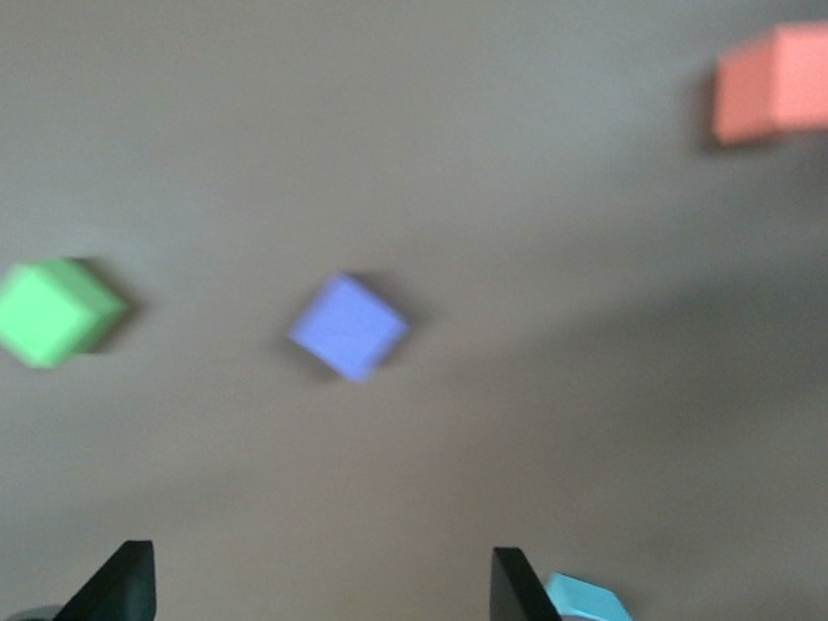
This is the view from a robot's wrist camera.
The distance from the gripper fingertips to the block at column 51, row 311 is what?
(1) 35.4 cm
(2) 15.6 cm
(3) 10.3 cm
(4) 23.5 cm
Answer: 1
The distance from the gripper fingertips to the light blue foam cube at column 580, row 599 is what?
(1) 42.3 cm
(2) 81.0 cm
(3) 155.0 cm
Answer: 1
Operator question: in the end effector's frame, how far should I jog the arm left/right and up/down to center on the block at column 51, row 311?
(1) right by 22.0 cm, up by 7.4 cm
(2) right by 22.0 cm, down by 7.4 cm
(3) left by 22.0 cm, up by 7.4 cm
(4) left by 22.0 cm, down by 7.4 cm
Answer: 3
